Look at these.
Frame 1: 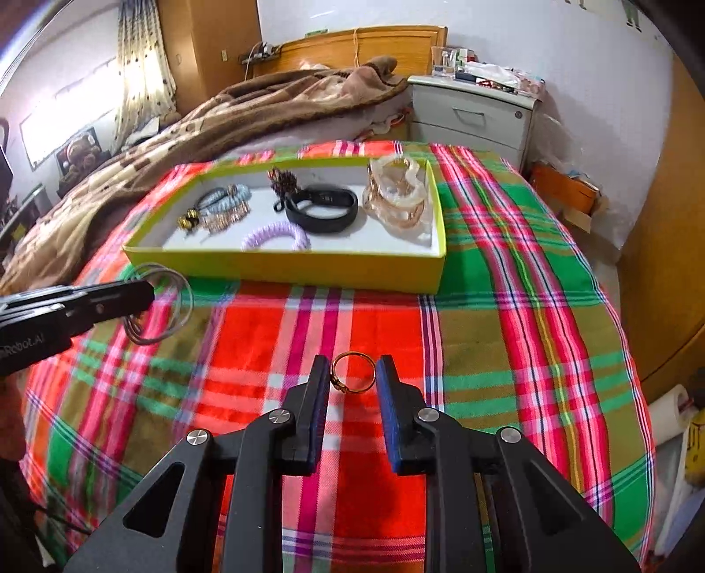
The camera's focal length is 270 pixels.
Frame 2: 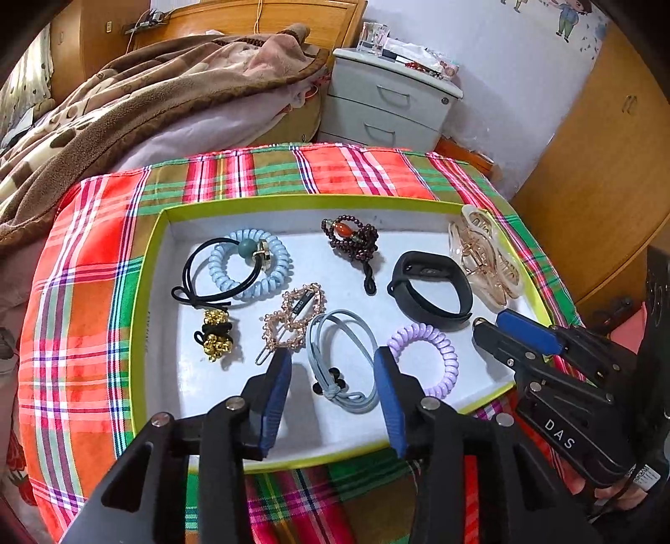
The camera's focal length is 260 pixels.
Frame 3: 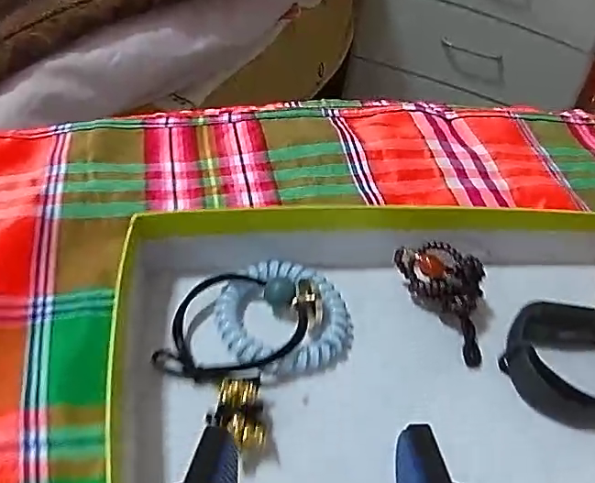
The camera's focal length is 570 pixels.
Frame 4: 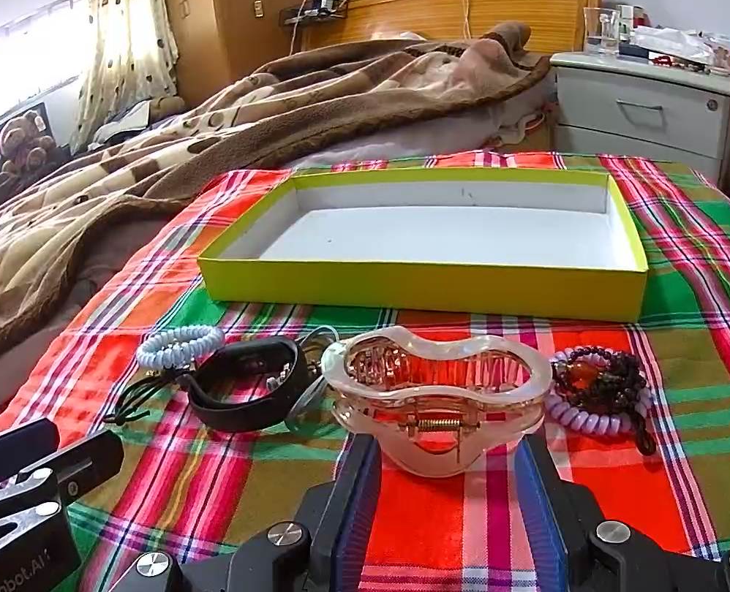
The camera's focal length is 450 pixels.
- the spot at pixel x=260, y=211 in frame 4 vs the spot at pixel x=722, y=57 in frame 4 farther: spot at pixel x=722, y=57 in frame 4
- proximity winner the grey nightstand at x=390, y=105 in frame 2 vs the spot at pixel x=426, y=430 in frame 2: spot at pixel x=426, y=430 in frame 2
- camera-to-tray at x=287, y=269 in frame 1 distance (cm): 17.2
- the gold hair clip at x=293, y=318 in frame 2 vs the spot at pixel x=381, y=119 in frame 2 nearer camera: gold hair clip at x=293, y=318 in frame 2
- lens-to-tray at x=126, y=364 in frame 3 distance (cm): 18.4
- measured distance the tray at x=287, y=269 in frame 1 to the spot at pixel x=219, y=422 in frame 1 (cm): 10.3
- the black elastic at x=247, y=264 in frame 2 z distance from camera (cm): 16.2
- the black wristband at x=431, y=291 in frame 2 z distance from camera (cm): 18.4
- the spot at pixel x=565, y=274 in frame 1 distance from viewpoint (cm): 17.2
